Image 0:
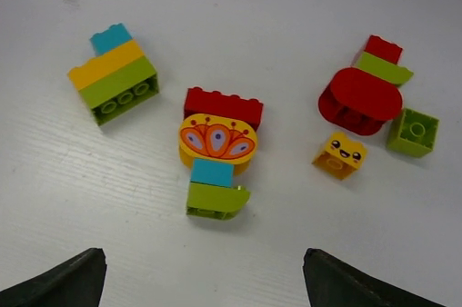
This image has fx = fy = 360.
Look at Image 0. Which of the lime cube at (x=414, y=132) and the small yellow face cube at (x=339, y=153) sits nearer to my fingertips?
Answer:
small yellow face cube
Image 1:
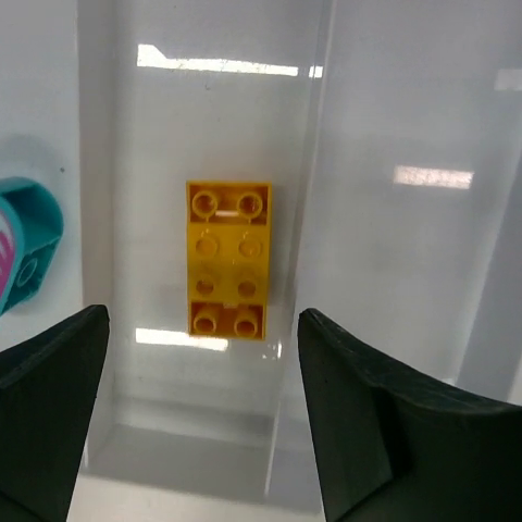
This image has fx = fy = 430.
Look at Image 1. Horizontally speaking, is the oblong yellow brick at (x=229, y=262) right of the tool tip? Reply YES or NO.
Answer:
YES
